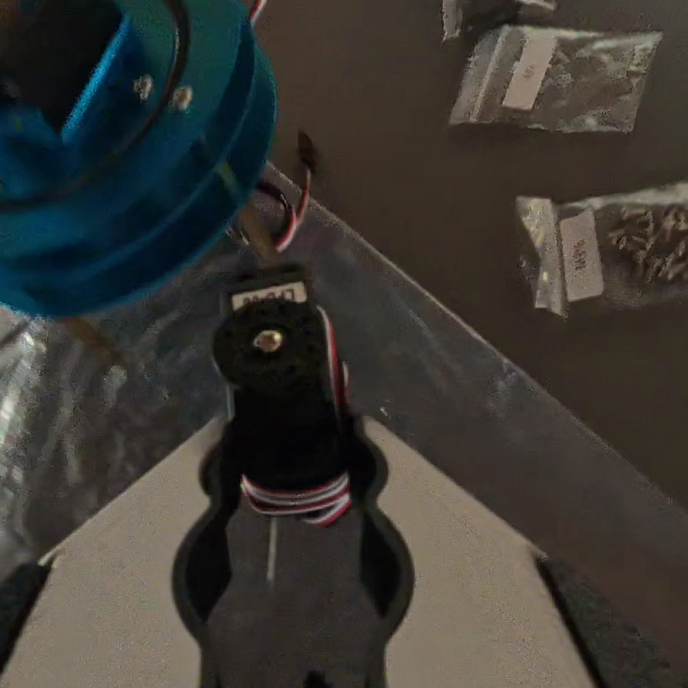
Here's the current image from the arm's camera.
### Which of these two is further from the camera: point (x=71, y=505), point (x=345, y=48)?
That's point (x=345, y=48).

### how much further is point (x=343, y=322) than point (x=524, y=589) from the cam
It's 15.1 centimetres deeper.

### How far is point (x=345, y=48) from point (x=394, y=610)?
That's roughly 25.6 centimetres.

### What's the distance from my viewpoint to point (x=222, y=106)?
20.3 centimetres, roughly.

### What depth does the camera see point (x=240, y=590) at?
19.8 centimetres.

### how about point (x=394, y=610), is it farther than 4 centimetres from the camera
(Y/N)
Y

